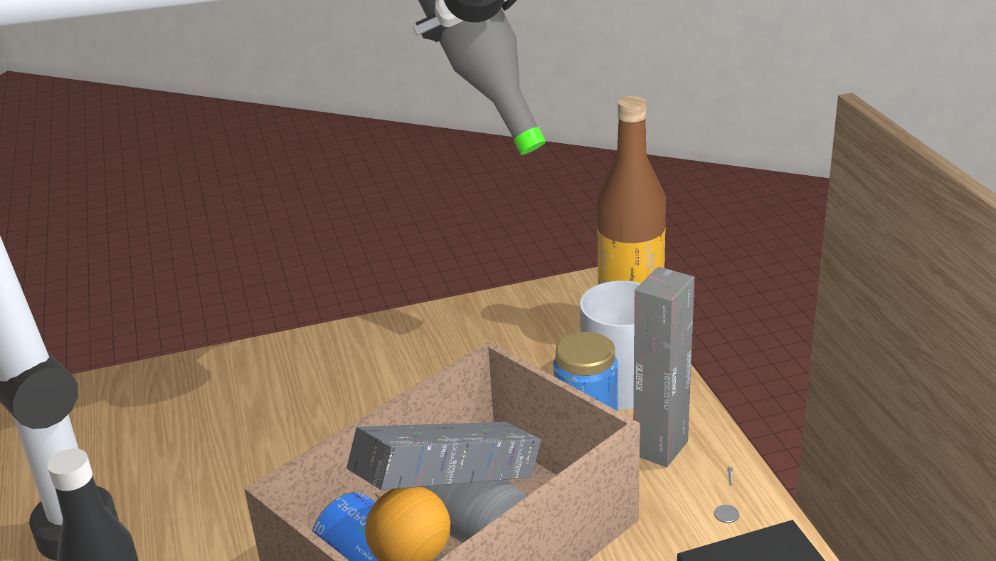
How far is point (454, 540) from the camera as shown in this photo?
1.17 m

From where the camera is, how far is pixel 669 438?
48.35 inches

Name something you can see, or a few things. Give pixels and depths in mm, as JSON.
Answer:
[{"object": "box", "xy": [442, 454], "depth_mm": 1032}]

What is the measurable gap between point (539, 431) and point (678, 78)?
233.5 centimetres

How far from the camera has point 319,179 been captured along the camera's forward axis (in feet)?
11.60

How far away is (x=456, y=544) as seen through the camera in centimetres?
116.2

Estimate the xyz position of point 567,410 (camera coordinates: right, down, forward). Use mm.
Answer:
(67, 126, 1179)

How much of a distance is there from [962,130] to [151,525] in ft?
8.46

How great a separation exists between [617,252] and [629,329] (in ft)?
0.36

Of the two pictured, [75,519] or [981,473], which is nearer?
[75,519]

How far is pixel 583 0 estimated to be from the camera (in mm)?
3392

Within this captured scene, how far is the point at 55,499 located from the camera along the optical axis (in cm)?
114.9

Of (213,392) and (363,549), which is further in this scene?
(213,392)

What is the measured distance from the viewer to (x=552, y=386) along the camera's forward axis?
3.873 feet

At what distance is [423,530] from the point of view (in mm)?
995

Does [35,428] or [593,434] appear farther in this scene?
[593,434]

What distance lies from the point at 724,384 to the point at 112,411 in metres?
1.55

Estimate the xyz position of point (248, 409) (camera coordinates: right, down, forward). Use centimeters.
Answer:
(-27.9, 14.5, 136.3)
